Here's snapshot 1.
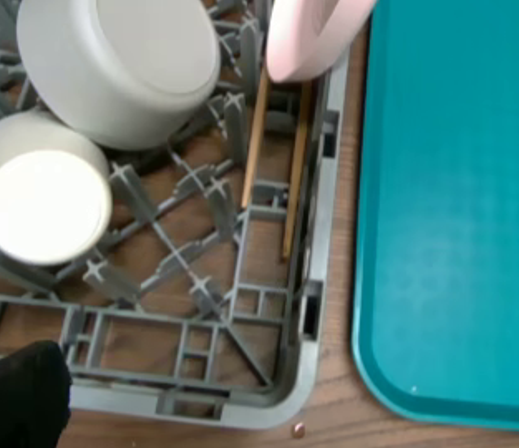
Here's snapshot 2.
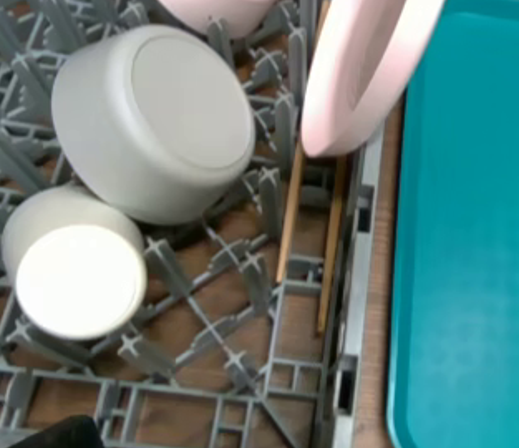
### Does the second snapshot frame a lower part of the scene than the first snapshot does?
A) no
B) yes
A

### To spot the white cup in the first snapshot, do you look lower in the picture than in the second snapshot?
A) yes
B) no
B

